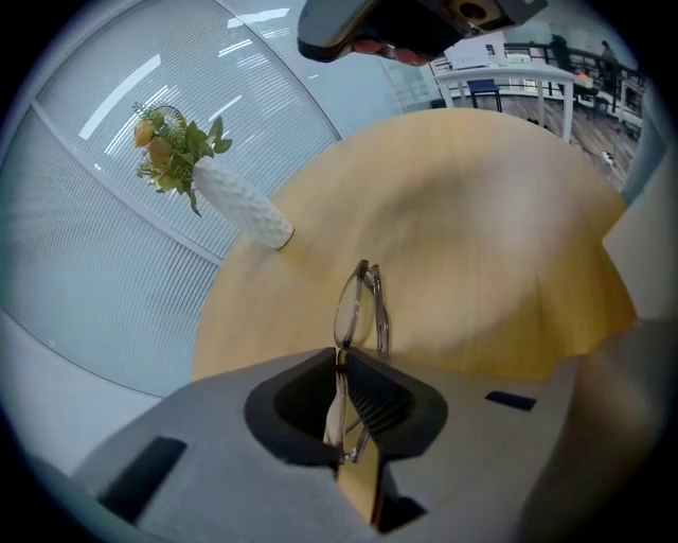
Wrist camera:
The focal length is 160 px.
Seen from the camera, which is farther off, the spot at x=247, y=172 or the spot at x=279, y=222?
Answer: It's the spot at x=247, y=172.
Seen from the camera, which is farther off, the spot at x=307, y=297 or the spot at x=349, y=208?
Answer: It's the spot at x=349, y=208.
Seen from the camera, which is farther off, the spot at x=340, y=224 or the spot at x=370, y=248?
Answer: It's the spot at x=340, y=224.
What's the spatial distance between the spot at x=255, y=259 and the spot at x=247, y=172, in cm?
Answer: Looks like 61.0 cm.
